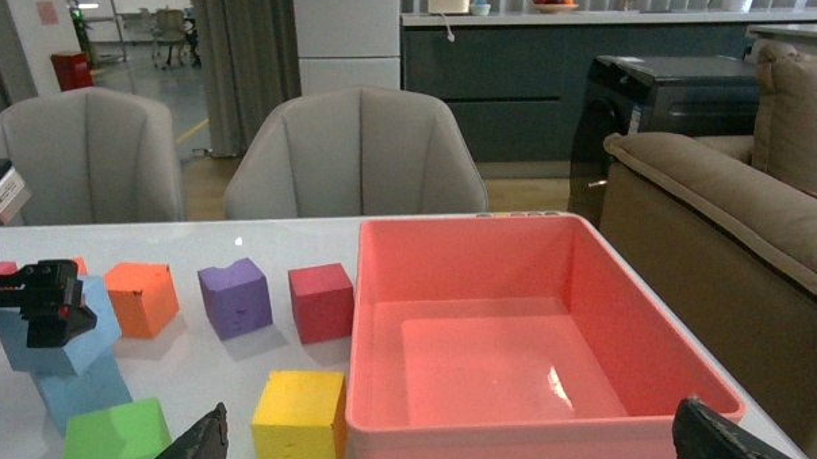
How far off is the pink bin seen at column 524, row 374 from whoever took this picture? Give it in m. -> 0.521 meters or so.
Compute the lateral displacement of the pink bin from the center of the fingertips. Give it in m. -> 0.125 meters to the right, more or less.
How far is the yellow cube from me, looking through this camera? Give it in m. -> I'd estimate 0.381 meters.
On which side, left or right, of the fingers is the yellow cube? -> Left.
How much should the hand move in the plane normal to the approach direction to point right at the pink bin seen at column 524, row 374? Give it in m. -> Move the gripper 0.125 meters to the right and 0.257 meters down.
